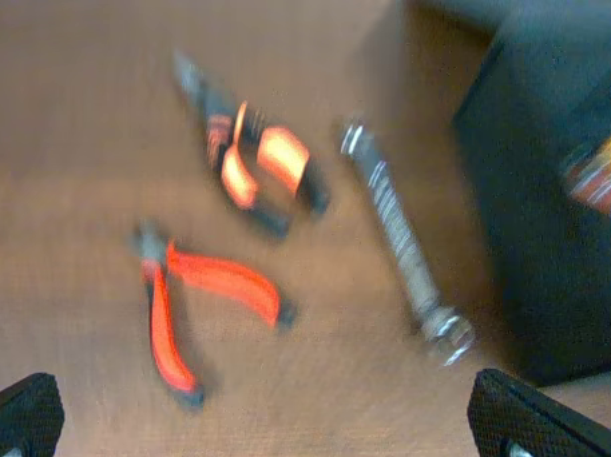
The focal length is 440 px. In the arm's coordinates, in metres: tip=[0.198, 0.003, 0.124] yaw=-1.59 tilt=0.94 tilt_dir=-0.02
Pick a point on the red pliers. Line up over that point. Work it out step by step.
Red pliers: at (162, 329)
Spot straight below the gripper: (263, 434)
Gap right in the image ≈ -0.054 m
Gap up in the image ≈ 0.050 m
Image right, in the arm's axes = (cos(yaw), sin(yaw)) = (cos(-1.59), sin(-1.59)) = (-0.019, -1.000)
Image up, in the arm's axes = (-sin(yaw), cos(yaw)) = (1.000, -0.019)
Move = gap right * image right + gap up * image up = -0.054 * (-0.019, -1.000) + 0.050 * (1.000, -0.019) = (0.051, 0.053) m
Target = tip + move = (0.198, 0.003) + (0.051, 0.053) = (0.249, 0.056) m
Distance to move = sqrt(0.051^2 + 0.053^2) = 0.074 m
Already lined up (within 0.02 m)? 0.074 >= 0.02, so no
